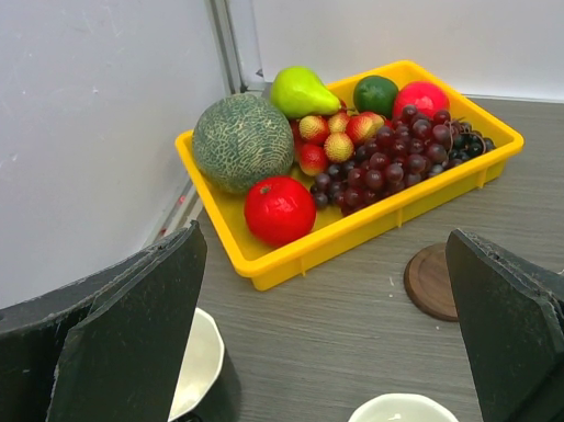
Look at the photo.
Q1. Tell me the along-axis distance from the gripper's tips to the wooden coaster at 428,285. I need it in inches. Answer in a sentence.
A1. Ignoring sideways offset, the wooden coaster at 428,285 is ahead of the fingertips along the gripper's pointing direction by 5 inches.

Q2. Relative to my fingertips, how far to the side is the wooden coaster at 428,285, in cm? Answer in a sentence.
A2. The left/right displacement of the wooden coaster at 428,285 relative to the tool tip is 9 centimeters to the right.

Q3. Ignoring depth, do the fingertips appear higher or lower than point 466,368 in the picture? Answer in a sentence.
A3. The fingertips are higher in the picture.

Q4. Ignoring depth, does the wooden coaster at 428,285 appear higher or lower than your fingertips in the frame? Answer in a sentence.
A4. The wooden coaster at 428,285 is lower in the frame.

